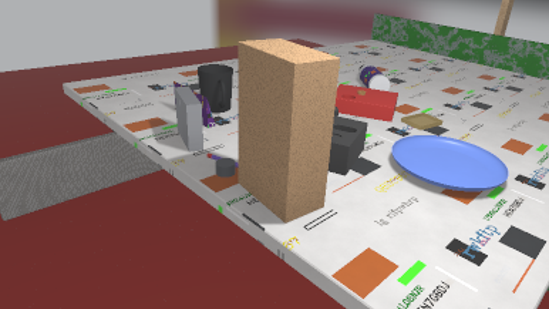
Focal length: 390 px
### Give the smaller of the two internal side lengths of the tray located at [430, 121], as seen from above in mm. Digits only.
61

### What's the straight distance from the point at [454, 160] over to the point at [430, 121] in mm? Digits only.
229

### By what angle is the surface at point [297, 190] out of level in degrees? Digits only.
90

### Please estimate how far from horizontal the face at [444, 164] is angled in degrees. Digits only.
0

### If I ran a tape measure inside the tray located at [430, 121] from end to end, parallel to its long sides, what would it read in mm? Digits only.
84

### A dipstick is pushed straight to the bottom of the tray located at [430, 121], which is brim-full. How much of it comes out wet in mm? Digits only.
9

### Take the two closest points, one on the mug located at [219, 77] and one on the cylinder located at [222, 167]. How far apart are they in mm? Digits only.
246

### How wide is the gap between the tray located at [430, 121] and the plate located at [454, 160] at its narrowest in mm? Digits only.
85

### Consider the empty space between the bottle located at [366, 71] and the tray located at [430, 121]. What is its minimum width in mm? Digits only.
172

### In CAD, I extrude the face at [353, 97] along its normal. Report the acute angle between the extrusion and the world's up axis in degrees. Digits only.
8

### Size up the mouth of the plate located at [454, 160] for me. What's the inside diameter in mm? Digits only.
226

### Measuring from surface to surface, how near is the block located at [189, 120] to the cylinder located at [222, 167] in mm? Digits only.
86

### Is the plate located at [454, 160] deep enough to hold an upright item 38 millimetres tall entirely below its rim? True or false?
False

